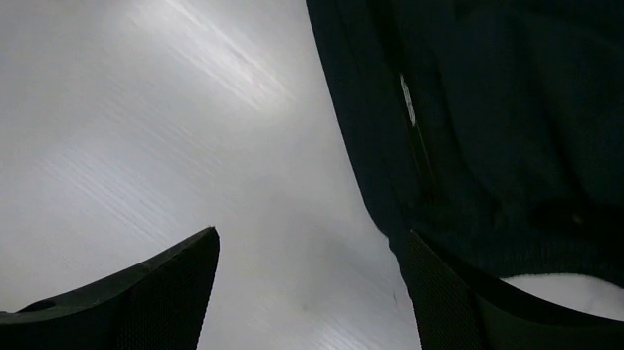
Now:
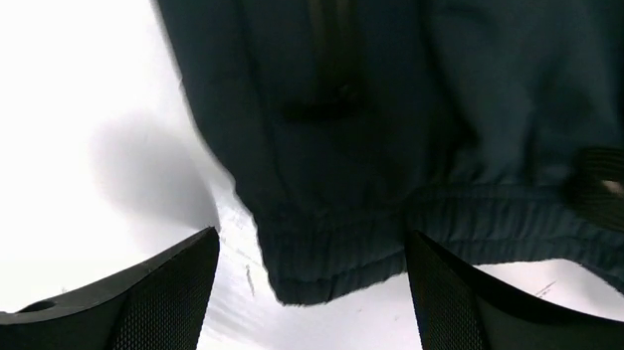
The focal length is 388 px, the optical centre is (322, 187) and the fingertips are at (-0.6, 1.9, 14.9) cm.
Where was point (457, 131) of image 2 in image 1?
[490, 202]
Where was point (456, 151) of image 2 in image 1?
[493, 213]
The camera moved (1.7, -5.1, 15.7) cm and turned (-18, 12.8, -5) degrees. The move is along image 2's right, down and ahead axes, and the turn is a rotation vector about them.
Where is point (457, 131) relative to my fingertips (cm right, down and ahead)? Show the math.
Same point in image 1: (490, 202)
Lens distortion: too large to triangulate
Depth: about 14.9 cm
Right of the camera = (x - centre x) * depth / focal length = (457 - 322) * 14.9 / 388 = 5.2 cm
Down from the camera = (y - centre y) * depth / focal length = (131 - 187) * 14.9 / 388 = -2.2 cm
From the fingertips = (right, down, depth) - fingertips = (5.2, -2.2, 14.9) - (-0.6, 1.9, 14.9) = (5.8, -4.1, 0.0) cm
Between the fingers? no
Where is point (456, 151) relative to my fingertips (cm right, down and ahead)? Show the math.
Same point in image 1: (493, 213)
Lens distortion: too large to triangulate
Depth: about 15.2 cm
Right of the camera = (x - centre x) * depth / focal length = (456 - 322) * 15.2 / 388 = 5.2 cm
Down from the camera = (y - centre y) * depth / focal length = (151 - 187) * 15.2 / 388 = -1.4 cm
From the fingertips = (right, down, depth) - fingertips = (5.2, -1.4, 15.2) - (-0.6, 1.9, 14.9) = (5.8, -3.3, 0.3) cm
Between the fingers? no
